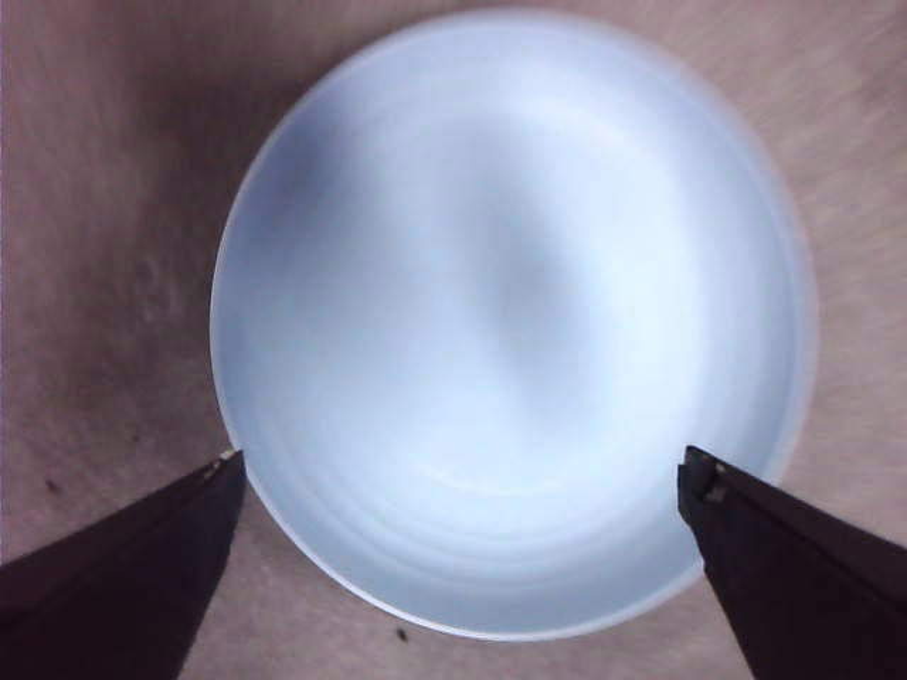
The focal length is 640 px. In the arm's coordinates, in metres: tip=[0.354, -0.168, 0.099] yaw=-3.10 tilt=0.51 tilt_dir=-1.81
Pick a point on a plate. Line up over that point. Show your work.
Plate: pixel (512, 276)
Going straight down, the gripper lands at: (425, 453)
Offset right in the picture ≈ 0.031 m
Offset up in the picture ≈ 0.062 m
Picture right, in the arm's axes = (cos(yaw), sin(yaw)) = (cos(-3.10), sin(-3.10)) = (-0.999, -0.042)
Picture up, in the arm's axes = (-sin(yaw), cos(yaw)) = (0.042, -0.999)
Move = offset right * picture right + offset up * picture up = 0.031 * (-0.999, -0.042) + 0.062 * (0.042, -0.999) = (-0.028, -0.063) m
Goal = tip + move = (0.354, -0.168) + (-0.028, -0.063) = (0.326, -0.231) m
Length of the move = sqrt((-0.028)^2 + (-0.063)^2) = 0.069 m
Lined up before the move (within 0.02 m)? 0.069 >= 0.02, so no
